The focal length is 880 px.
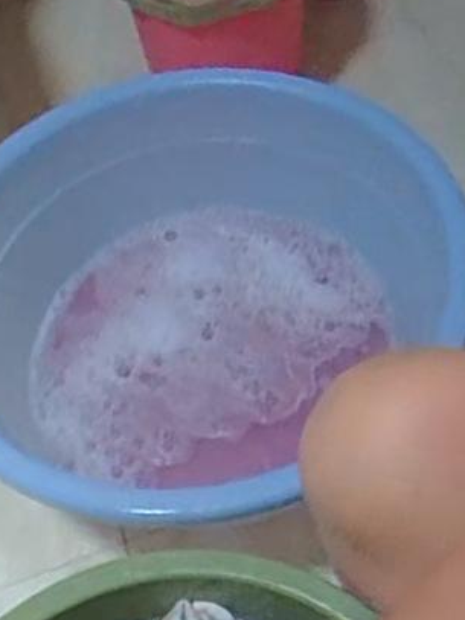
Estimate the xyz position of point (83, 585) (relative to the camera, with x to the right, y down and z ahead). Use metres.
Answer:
(-0.084, 0.155, 0.496)

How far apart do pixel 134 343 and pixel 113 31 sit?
2.326 ft

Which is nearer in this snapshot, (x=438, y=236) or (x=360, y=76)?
(x=438, y=236)

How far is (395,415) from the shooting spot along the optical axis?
1.332ft

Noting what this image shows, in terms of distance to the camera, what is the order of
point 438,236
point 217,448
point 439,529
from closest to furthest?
point 439,529 → point 217,448 → point 438,236

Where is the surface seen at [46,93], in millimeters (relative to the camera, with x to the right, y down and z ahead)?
(-286, -334, 1364)

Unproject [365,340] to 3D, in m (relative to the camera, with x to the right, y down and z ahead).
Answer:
(0.140, 0.032, 0.921)

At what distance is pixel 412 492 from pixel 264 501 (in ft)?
0.92

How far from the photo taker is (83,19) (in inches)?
55.31

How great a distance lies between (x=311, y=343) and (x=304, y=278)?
0.296 ft

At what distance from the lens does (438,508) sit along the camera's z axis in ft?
1.27

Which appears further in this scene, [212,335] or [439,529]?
[212,335]

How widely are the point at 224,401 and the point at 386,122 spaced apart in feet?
1.10

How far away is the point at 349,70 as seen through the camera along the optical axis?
145.4cm

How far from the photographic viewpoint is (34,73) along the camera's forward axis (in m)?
1.33

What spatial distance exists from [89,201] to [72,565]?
1.317 feet

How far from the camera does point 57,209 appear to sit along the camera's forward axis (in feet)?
3.28

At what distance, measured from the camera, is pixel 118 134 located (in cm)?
96.5

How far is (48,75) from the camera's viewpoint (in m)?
1.36

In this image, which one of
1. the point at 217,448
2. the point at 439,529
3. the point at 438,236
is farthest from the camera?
the point at 438,236

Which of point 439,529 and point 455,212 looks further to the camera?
point 455,212

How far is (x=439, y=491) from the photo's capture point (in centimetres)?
38.9

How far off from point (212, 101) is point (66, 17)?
558 millimetres
